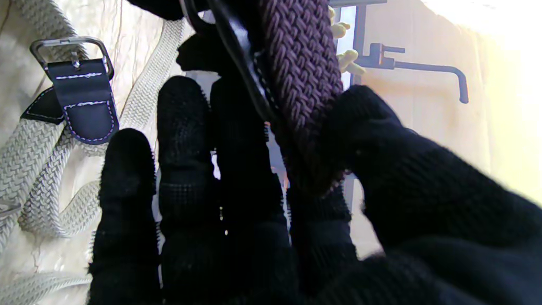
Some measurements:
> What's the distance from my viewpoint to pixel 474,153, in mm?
Estimated at 411 millimeters.
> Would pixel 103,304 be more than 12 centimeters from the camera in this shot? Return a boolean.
False
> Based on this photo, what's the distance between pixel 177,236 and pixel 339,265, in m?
0.055 meters
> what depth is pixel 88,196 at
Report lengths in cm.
Pixel 88,196 sits about 26.2 centimeters away.
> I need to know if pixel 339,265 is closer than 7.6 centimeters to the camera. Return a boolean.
False
